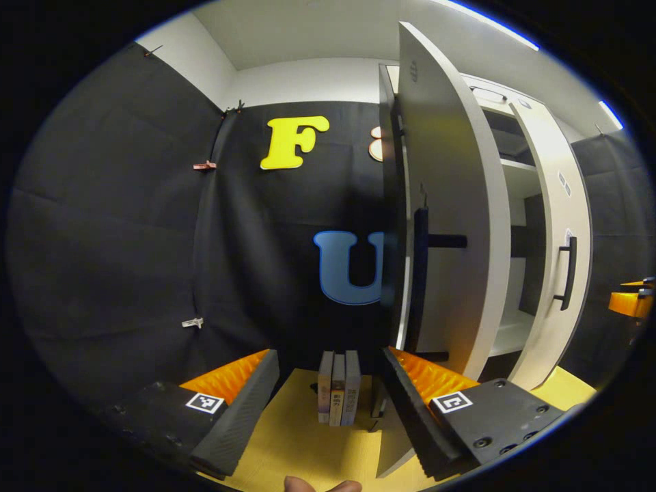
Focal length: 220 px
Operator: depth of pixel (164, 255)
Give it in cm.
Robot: 57.8 centimeters
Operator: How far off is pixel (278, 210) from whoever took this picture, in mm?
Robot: 824 millimeters
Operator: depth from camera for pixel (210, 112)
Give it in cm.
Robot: 72.0 centimeters
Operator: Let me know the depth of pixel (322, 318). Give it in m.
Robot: 0.801 meters
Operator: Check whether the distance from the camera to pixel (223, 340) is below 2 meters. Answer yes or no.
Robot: yes
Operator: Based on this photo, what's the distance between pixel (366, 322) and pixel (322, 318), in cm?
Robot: 17.4 centimeters
